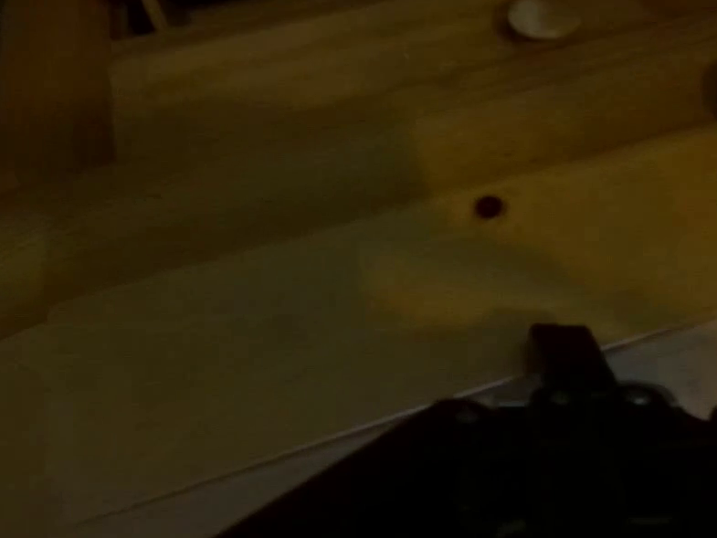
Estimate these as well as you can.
Is the surface at x=202, y=490 nearer the camera than the surface at x=452, y=264, or is it the reverse?
The surface at x=202, y=490.

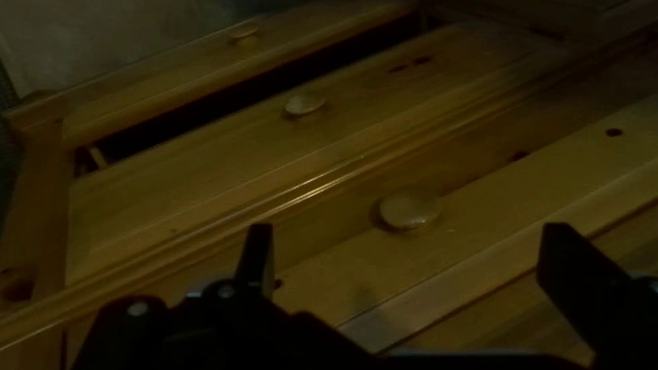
Is the surface at x=262, y=71 nearer the camera than the surface at x=335, y=312, or is it the reverse?
The surface at x=335, y=312.

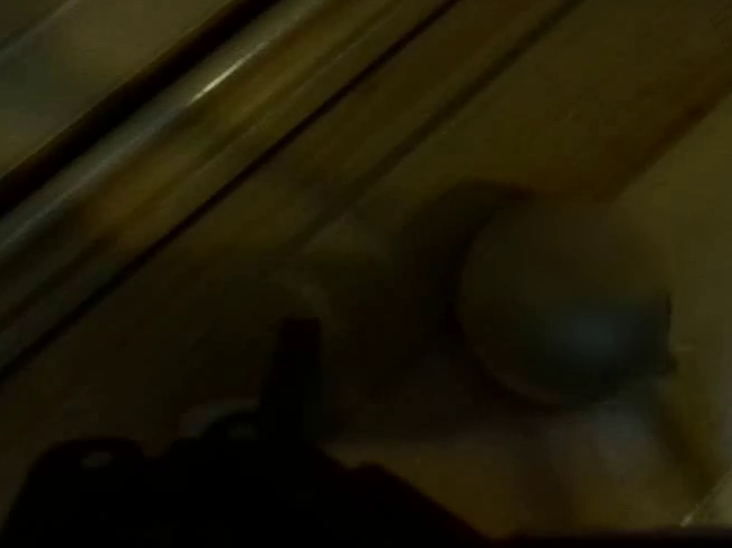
Is the round knob at x=569, y=297 nearer the camera than the surface at x=483, y=123, or is it the reverse?
The round knob at x=569, y=297.

